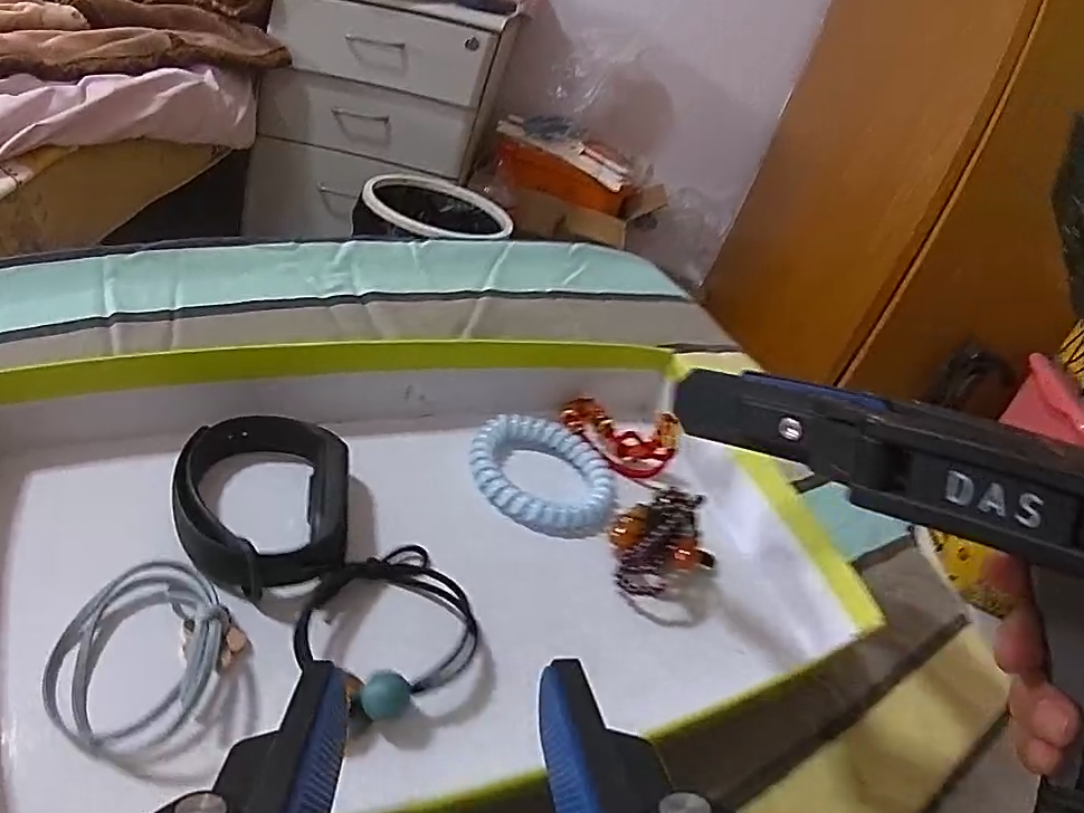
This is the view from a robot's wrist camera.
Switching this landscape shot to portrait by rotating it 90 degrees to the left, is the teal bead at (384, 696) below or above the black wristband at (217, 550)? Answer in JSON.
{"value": "above"}

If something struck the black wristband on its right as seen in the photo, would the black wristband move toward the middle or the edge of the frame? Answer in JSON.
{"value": "the edge"}

